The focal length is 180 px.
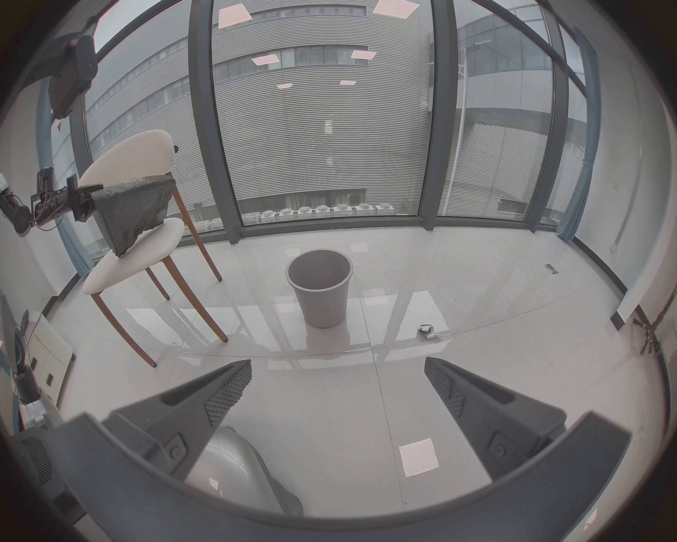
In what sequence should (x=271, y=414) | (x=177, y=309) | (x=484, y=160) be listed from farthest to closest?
(x=484, y=160) → (x=177, y=309) → (x=271, y=414)

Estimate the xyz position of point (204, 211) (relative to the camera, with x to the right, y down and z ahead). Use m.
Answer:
(-1.014, -0.469, 1.164)

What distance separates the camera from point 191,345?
1.993 ft

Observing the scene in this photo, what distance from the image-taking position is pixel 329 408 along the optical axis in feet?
1.550

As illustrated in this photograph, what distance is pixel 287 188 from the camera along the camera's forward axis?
3.906ft

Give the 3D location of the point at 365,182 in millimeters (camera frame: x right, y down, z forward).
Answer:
(193, -640, 1214)

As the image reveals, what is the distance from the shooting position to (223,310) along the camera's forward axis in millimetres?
760

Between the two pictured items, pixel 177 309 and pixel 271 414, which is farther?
pixel 177 309

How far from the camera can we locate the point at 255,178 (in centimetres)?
111.2

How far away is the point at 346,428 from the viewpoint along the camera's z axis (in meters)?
0.425

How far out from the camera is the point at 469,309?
0.724 meters

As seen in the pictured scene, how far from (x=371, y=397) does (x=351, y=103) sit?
4.837 feet

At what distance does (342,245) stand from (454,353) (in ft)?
2.791

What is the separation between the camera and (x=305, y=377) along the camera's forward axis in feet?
1.798

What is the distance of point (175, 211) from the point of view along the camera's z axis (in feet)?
3.598

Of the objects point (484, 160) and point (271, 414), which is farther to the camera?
point (484, 160)

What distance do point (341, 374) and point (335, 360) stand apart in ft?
0.169

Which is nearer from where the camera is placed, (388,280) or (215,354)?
(215,354)

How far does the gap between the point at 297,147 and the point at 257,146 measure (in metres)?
0.264

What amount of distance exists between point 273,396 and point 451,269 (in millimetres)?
1052

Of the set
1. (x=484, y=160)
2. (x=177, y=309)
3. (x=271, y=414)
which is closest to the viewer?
(x=271, y=414)

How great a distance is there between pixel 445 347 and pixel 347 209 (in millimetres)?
1096

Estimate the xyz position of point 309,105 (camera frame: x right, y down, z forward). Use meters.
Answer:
(-0.173, -1.016, 0.861)
